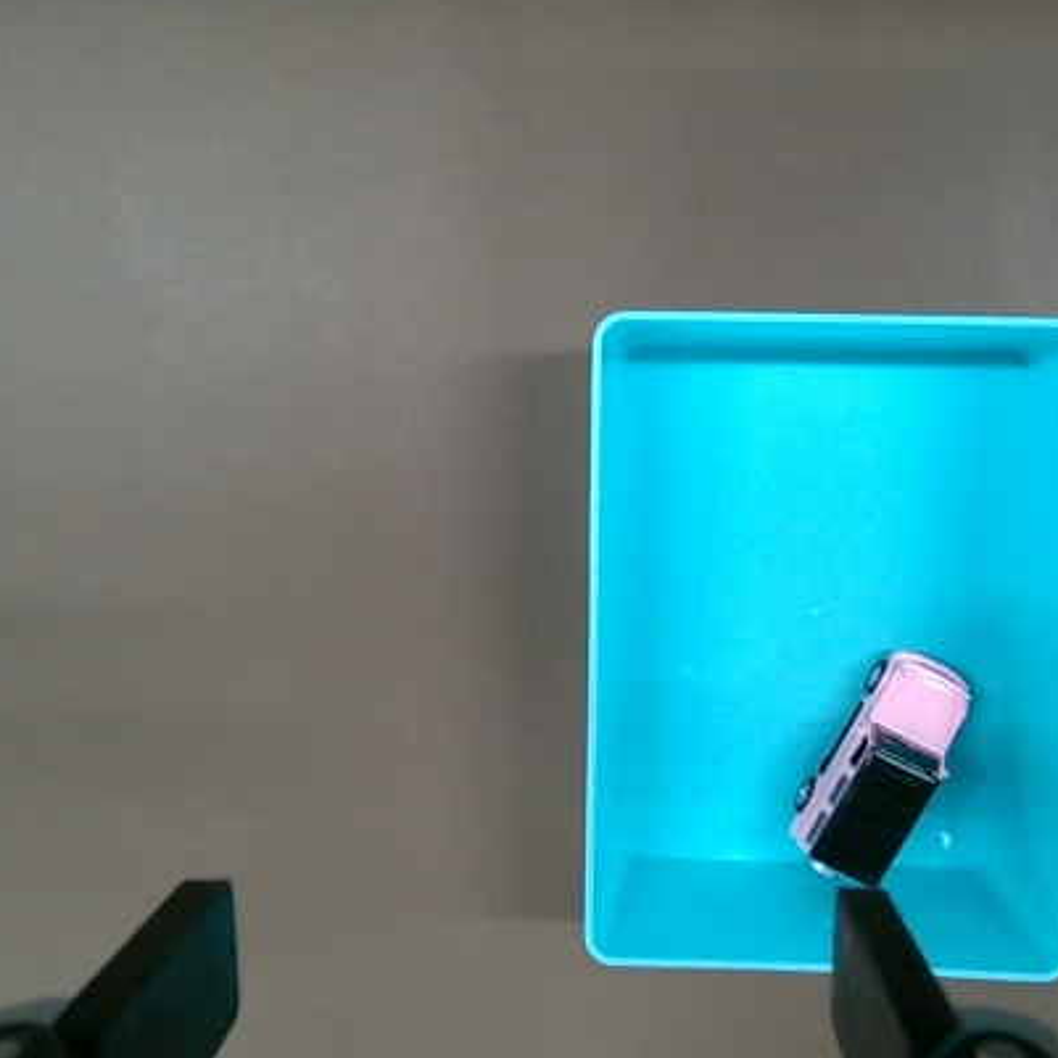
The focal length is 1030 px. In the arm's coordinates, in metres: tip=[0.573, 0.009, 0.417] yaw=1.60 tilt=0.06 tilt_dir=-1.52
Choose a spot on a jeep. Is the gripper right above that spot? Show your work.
Jeep: at (885, 763)
Where the gripper would land: (633, 555)
Gap right in the image ≈ 0.130 m
Gap up in the image ≈ -0.102 m
Image right, in the arm's axes = (cos(yaw), sin(yaw)) = (cos(1.60), sin(1.60)) = (-0.029, 1.000)
Image up, in the arm's axes = (-sin(yaw), cos(yaw)) = (-1.000, -0.029)
Move = gap right × image right + gap up × image up = 0.130 × (-0.029, 1.000) + (-0.102) × (-1.000, -0.029) = (0.098, 0.133) m
Goal = tip + move = (0.573, 0.009) + (0.098, 0.133) = (0.671, 0.142) m
Length of the move = √(0.098² + 0.133²) = 0.165 m
Lined up (within 0.02 m)? 0.165 ≥ 0.02, so no
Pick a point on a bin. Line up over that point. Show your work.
Bin: at (819, 534)
Where the gripper would land: (633, 555)
Gap right in the image ≈ 0.103 m
Gap up in the image ≈ 0.011 m
Image right, in the arm's axes = (cos(yaw), sin(yaw)) = (cos(1.60), sin(1.60)) = (-0.029, 1.000)
Image up, in the arm's axes = (-sin(yaw), cos(yaw)) = (-1.000, -0.029)
Move = gap right × image right + gap up × image up = 0.103 × (-0.029, 1.000) + 0.011 × (-1.000, -0.029) = (-0.014, 0.103) m
Goal = tip + move = (0.573, 0.009) + (-0.014, 0.103) = (0.559, 0.112) m
Length of the move = √((-0.014)² + 0.103²) = 0.104 m
Already lined up (within 0.02 m)? 0.104 ≥ 0.02, so no
